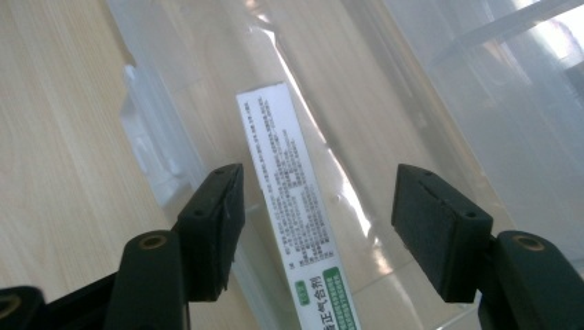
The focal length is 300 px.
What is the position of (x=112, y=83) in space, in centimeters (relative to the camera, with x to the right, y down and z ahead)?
(-14.9, -6.8, 24.8)

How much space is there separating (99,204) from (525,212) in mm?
350

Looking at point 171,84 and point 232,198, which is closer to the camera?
point 232,198

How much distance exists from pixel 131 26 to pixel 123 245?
18.2 centimetres

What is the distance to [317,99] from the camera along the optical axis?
0.836 feet

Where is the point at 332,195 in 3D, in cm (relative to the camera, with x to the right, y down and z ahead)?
(3.4, 2.5, 24.5)

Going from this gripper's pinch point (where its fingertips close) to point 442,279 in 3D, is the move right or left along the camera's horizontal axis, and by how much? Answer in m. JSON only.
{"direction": "right", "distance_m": 0.030}

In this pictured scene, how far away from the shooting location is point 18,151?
0.778 ft

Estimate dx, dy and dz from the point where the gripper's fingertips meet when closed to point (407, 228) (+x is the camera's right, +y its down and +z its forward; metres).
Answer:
(0.028, 0.014, -0.017)

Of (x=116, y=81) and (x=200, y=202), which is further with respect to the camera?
(x=116, y=81)

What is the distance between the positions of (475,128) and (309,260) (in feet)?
0.679

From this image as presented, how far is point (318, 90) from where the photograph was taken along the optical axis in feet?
0.839

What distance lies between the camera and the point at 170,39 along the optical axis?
25.5 cm

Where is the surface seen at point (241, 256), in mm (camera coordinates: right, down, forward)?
(-39, 72, 235)

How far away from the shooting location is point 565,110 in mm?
265

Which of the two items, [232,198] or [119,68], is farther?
[119,68]

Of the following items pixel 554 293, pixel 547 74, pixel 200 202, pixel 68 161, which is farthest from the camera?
pixel 547 74

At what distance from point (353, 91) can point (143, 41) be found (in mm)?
184

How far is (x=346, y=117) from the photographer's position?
25.4 cm

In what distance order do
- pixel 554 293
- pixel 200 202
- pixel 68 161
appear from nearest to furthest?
1. pixel 554 293
2. pixel 200 202
3. pixel 68 161

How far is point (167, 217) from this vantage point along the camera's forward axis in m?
0.235

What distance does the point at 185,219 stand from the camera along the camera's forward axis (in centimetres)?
6.9

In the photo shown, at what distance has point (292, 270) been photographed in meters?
0.141

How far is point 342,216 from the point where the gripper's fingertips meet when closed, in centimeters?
13.9

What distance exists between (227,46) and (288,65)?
0.179 ft

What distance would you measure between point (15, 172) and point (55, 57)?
100mm

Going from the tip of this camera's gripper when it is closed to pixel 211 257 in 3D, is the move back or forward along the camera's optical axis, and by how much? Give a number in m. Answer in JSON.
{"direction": "back", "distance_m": 0.042}
